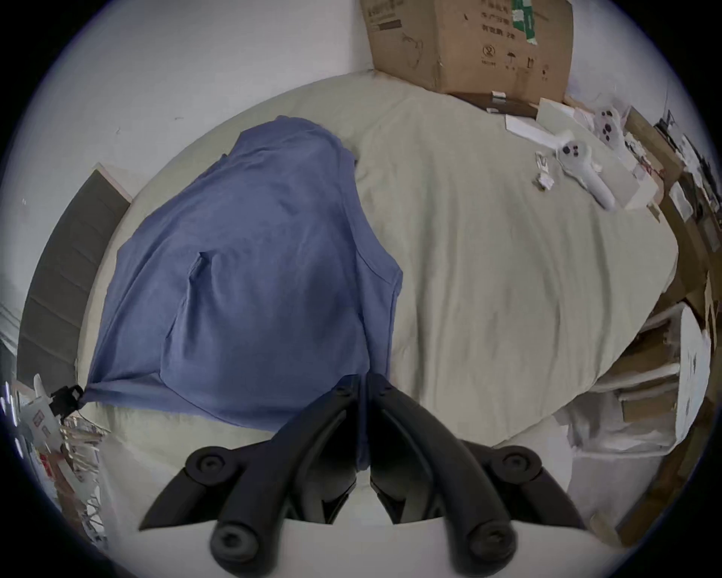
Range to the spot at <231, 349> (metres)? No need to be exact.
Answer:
0.16 m.
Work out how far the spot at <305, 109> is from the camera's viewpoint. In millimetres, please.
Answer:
394 mm.
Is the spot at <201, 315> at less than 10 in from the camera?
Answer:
Yep.
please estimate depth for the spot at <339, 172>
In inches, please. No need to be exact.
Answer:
9 in.
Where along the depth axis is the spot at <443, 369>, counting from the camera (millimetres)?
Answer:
128 mm.
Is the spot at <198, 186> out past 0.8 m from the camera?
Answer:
Nope.
